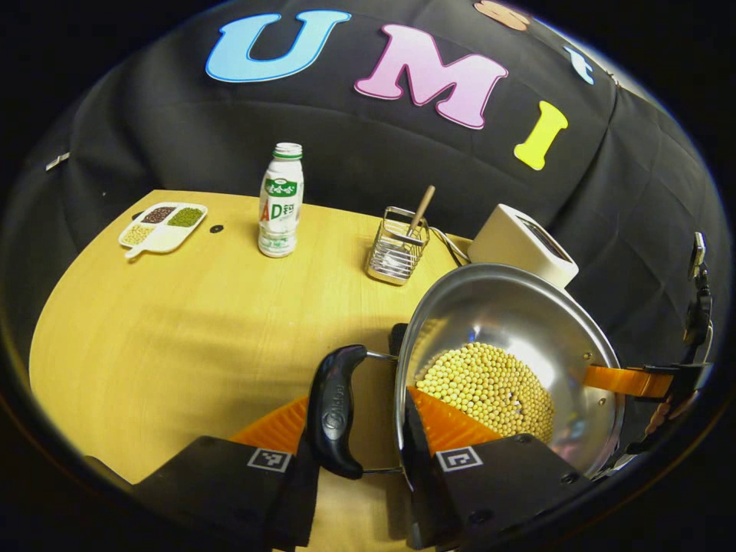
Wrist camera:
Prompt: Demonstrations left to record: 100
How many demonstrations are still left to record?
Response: There are 100 demonstrations left to record.

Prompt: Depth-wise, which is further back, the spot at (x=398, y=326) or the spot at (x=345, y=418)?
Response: spot at (x=398, y=326)

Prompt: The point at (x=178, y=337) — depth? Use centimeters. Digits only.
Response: 22.9

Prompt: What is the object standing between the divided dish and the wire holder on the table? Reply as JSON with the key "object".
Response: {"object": "white plastic bottle with green and red lettering"}

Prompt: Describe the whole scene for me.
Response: A gripper with orange fingers is at a light wooden table, by a metal pot with a black handle and round yellow beans inside. Further back on the table are a small divided dish of beans or grains, a white bottle, a wire holder and a white appliance that looks like a toaster. Colourful letters hang on a black cloth behind the table.

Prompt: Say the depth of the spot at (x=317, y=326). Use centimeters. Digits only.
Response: 31.1

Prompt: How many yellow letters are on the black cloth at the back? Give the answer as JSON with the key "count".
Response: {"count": 1}

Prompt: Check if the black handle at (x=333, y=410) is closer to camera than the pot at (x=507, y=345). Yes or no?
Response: Yes

